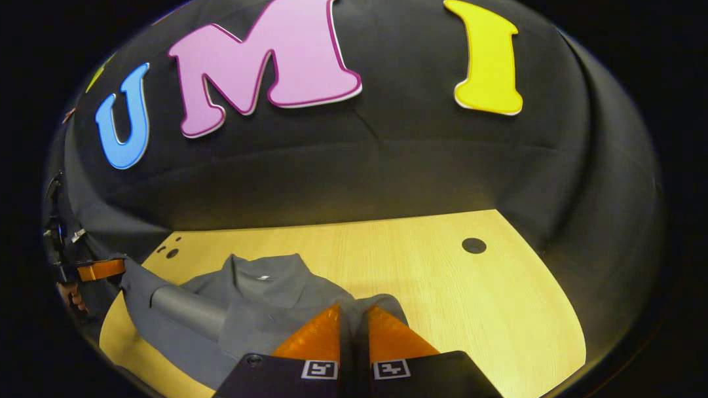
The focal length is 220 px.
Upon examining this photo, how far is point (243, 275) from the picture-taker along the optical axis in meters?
0.356

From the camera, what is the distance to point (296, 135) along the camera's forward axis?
1.123ft

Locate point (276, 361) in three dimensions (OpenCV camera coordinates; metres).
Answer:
(-0.032, 0.075, 0.057)

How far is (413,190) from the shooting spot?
0.433 meters

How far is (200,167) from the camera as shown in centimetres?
36.8

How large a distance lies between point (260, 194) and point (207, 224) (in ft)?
0.842

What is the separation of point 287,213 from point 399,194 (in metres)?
0.262

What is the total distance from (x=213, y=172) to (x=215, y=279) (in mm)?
262

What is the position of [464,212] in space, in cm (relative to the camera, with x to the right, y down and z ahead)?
(27.8, 3.4, 47.7)

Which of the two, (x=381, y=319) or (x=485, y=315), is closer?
(x=381, y=319)

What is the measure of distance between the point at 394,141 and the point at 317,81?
0.174 m

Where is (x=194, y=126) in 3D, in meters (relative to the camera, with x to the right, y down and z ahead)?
(-0.306, -0.168, 0.299)

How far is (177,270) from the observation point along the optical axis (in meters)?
0.395

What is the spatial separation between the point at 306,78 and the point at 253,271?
0.415 metres

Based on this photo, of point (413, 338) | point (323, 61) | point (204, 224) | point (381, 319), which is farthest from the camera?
point (204, 224)

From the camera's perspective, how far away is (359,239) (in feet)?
1.456

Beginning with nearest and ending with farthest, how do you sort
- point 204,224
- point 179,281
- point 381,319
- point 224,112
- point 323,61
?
point 381,319
point 323,61
point 224,112
point 179,281
point 204,224

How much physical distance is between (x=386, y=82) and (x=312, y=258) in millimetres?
392

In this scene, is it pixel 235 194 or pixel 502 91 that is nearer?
pixel 502 91

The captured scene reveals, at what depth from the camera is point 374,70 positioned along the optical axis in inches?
10.72

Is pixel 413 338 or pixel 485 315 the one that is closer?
pixel 413 338

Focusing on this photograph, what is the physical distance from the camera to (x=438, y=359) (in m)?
0.057

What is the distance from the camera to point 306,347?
0.077m
